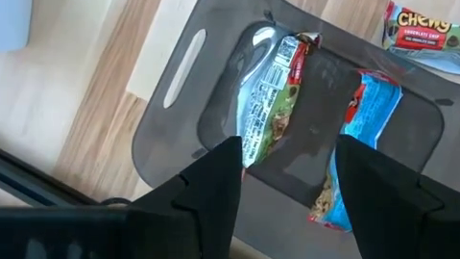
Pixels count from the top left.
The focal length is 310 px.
To reach the blue bar located at x=371, y=108, the hand has to go right.
Counting only the direction the gripper points, the blue bar located at x=371, y=108 is ahead of the jaw tips by 101 millimeters.
The camera depth at the tan bar located at x=275, y=98 is 219 millimeters.
